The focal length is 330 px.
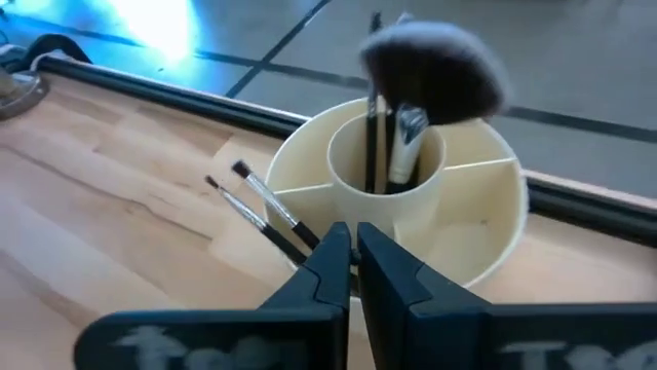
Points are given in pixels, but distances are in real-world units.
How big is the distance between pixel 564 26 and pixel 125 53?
2.857 metres

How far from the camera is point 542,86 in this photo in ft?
5.092

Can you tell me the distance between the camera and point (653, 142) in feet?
4.182

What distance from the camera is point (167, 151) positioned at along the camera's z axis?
384 millimetres

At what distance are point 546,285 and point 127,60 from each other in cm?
284.0

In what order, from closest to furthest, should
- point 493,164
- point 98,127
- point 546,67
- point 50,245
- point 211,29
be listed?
1. point 493,164
2. point 50,245
3. point 98,127
4. point 546,67
5. point 211,29

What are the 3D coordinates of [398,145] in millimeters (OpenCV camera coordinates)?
(39, -20, 181)

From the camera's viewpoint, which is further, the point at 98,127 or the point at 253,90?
the point at 253,90

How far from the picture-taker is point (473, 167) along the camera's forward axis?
0.202m

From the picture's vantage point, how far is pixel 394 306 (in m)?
0.067

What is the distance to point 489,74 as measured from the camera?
0.456ft

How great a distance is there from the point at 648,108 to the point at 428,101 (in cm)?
179.3

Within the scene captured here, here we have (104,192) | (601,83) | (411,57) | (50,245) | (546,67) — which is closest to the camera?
(411,57)

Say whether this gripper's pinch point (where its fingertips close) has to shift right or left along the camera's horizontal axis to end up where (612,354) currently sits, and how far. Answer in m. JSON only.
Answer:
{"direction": "right", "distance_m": 0.020}

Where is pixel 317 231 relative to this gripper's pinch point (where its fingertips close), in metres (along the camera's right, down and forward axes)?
(-0.017, 0.015, 0.114)

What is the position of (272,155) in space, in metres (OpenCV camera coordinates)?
(-0.057, -0.027, 0.351)

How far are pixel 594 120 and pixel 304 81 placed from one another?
1377mm

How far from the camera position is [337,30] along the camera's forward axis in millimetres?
2151

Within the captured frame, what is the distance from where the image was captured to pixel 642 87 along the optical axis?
1.446m

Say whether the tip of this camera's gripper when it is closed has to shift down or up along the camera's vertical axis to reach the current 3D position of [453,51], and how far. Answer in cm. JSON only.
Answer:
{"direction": "up", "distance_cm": 7.4}

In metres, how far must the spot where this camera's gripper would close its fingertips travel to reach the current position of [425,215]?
0.087

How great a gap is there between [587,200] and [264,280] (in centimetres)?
25.8

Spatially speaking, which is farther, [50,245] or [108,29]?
[108,29]

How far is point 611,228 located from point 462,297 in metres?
0.260

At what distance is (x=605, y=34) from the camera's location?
1.706 meters

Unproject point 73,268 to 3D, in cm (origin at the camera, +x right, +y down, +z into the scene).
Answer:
(-23.3, 8.0, 30.4)
